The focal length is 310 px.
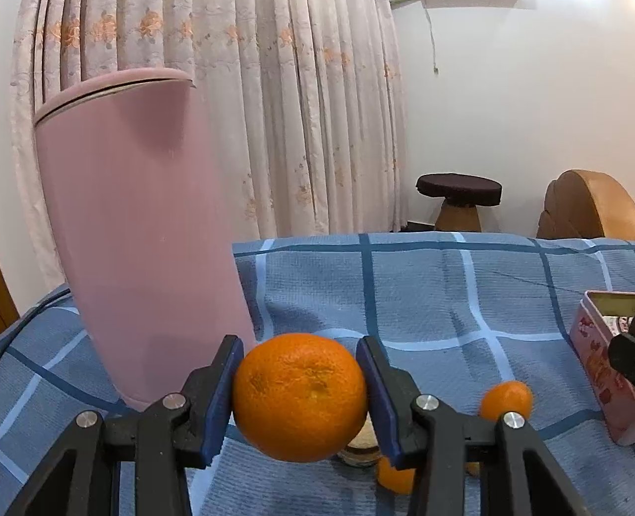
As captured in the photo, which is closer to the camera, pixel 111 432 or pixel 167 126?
pixel 111 432

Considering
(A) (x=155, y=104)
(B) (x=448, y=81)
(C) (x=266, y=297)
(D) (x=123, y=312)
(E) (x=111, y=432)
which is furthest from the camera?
(B) (x=448, y=81)

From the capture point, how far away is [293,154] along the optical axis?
1.262 metres

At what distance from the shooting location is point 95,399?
0.605ft

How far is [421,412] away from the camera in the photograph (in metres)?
0.070

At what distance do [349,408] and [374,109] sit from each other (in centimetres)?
214.4

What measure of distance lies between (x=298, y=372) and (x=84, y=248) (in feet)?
0.464

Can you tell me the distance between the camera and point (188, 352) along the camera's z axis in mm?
180

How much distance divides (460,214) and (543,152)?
960mm

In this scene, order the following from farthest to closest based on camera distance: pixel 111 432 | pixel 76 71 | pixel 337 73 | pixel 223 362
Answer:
pixel 337 73, pixel 76 71, pixel 223 362, pixel 111 432

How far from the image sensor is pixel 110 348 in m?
0.164

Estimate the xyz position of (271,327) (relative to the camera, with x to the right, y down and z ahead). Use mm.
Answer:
(-43, 65, 277)

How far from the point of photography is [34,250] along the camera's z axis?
52.4 centimetres

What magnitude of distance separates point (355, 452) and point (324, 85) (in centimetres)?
159.8

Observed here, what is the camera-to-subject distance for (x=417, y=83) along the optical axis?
2.145 m

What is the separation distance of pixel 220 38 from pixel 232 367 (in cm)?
119.7

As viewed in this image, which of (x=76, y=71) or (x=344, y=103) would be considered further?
(x=344, y=103)

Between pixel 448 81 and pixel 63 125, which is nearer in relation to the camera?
pixel 63 125

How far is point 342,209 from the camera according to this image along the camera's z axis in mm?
1726

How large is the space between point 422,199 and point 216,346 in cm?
256.4

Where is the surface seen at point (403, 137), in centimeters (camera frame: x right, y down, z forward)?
(69.2, -95.6, 223.5)

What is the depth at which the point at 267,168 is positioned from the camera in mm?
1213

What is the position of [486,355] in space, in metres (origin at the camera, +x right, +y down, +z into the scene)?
(0.139, 0.078, 0.213)
